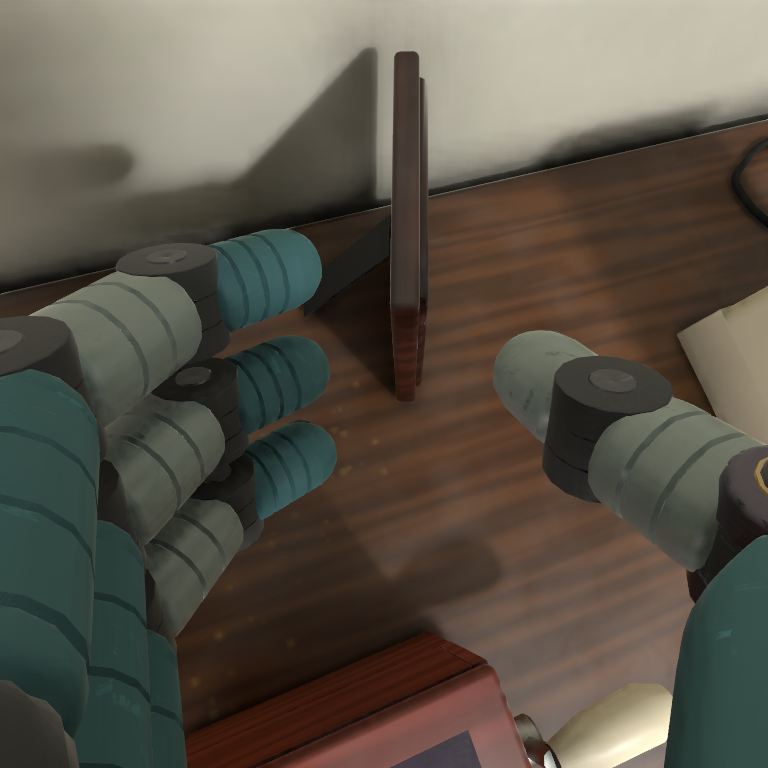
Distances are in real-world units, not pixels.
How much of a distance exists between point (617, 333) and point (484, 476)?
14.8cm

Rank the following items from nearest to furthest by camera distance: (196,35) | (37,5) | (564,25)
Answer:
(37,5), (196,35), (564,25)

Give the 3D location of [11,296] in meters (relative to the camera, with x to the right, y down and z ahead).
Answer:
(-0.226, -0.053, 0.355)

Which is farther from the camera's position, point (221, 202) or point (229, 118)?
point (221, 202)

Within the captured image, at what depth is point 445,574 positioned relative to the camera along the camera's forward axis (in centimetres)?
35.3

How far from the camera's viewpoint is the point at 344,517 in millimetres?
352

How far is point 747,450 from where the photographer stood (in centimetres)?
13.2

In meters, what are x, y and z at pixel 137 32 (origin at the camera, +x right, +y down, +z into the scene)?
(-0.101, -0.145, 0.241)

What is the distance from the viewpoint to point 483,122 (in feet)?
1.272

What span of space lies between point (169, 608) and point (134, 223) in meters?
0.274

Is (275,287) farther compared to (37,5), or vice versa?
(37,5)

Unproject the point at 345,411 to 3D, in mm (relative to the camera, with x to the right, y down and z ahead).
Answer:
(-24, 17, 370)

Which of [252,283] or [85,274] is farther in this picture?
[85,274]

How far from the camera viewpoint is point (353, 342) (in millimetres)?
384

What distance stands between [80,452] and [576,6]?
343mm

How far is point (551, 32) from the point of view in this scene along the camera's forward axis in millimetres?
328

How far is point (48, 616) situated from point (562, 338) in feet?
0.523

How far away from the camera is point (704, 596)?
11.2 centimetres

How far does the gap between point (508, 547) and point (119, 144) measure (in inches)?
12.36

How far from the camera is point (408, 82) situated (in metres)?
0.264

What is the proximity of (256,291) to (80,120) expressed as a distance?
179 mm

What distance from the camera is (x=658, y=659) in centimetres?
36.0

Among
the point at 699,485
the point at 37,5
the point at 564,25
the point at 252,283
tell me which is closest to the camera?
the point at 699,485
